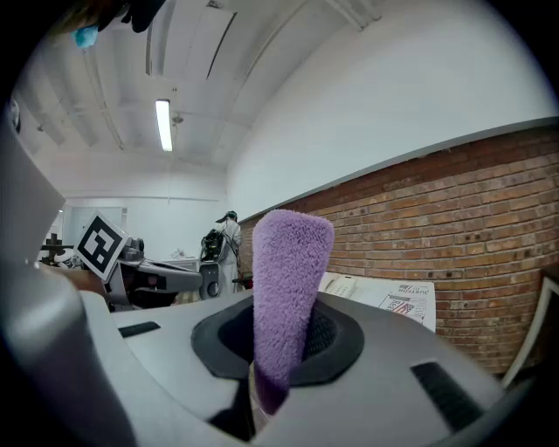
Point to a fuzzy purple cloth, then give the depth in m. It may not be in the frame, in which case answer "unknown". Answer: (284, 287), 0.06 m
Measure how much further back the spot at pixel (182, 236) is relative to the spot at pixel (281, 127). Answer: About 1.33 m.
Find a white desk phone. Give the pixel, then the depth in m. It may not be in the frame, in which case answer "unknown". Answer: unknown
